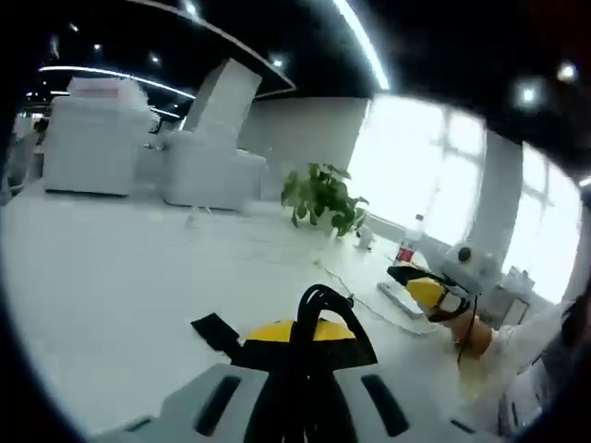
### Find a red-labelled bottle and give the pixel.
(406, 249)

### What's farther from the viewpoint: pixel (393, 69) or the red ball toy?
No red ball toy visible

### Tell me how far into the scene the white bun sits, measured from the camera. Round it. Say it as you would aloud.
White bun not found

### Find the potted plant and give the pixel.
(323, 198)

